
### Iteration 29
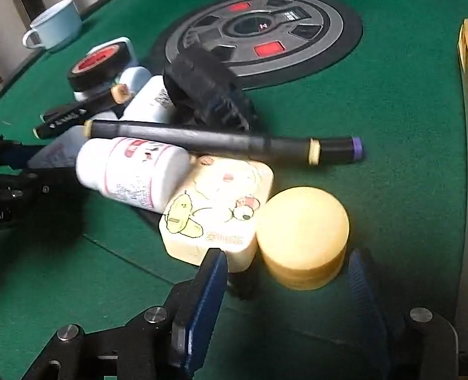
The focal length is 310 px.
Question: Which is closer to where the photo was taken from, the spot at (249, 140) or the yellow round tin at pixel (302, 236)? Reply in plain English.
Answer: For the spot at (249, 140) versus the yellow round tin at pixel (302, 236), closer to the camera is the yellow round tin at pixel (302, 236).

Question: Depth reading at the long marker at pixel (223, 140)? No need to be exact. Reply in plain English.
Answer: The long marker at pixel (223, 140) is at a depth of 163mm.

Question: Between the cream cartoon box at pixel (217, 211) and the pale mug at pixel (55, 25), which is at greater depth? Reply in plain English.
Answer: Between the cream cartoon box at pixel (217, 211) and the pale mug at pixel (55, 25), the object deeper in the scene is the pale mug.

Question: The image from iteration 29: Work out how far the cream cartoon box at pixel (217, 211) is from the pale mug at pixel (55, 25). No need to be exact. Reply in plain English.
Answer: The estimated distance from the pale mug at pixel (55, 25) to the cream cartoon box at pixel (217, 211) is 441mm.


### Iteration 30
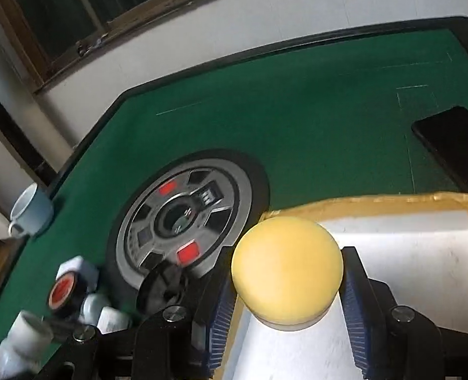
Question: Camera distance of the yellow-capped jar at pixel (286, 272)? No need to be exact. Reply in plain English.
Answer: The z-distance from the camera to the yellow-capped jar at pixel (286, 272) is 96mm.

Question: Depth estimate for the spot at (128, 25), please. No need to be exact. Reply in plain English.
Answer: The spot at (128, 25) lies at roughly 1316mm from the camera.

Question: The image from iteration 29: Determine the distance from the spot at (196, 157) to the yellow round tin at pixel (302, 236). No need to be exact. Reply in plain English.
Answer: The vector from the spot at (196, 157) to the yellow round tin at pixel (302, 236) has a length of 77mm.


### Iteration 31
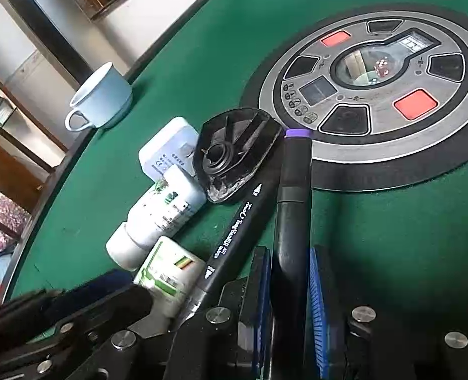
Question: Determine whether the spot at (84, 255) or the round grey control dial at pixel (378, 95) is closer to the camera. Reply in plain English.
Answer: Between the spot at (84, 255) and the round grey control dial at pixel (378, 95), the lens is nearest to the round grey control dial at pixel (378, 95).

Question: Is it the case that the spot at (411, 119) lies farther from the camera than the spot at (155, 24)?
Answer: nope

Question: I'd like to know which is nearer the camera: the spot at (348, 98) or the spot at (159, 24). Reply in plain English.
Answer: Between the spot at (159, 24) and the spot at (348, 98), the nearer to the camera turns out to be the spot at (348, 98).

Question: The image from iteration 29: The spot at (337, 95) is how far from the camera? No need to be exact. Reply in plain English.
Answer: The spot at (337, 95) appears at a camera distance of 209mm.

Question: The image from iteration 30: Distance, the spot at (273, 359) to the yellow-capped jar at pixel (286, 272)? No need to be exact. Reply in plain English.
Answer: The distance separating the spot at (273, 359) and the yellow-capped jar at pixel (286, 272) is roughly 146mm.

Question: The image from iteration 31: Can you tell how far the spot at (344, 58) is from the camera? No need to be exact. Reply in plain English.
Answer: The spot at (344, 58) has a depth from the camera of 222mm.

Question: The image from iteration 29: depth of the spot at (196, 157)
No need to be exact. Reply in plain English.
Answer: The range from the camera to the spot at (196, 157) is 170mm.

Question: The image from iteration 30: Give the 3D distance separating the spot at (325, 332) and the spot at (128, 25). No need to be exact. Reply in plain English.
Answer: The vector from the spot at (325, 332) to the spot at (128, 25) has a length of 1561mm.

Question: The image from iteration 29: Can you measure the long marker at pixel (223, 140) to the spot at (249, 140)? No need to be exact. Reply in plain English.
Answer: Measured point to point, the long marker at pixel (223, 140) and the spot at (249, 140) are 14mm apart.

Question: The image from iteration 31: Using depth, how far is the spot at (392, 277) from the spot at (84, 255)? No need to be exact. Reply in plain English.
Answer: The distance separating the spot at (392, 277) and the spot at (84, 255) is roughly 260mm.

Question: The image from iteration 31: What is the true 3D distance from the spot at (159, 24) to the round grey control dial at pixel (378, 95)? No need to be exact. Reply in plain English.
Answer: The Euclidean distance from the spot at (159, 24) to the round grey control dial at pixel (378, 95) measures 1693mm.

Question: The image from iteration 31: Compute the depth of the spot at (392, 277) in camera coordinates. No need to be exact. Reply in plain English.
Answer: The spot at (392, 277) sits 123mm from the camera.

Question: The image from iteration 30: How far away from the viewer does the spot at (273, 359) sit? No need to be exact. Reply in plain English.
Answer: The distance between the camera and the spot at (273, 359) comes out to 202mm.

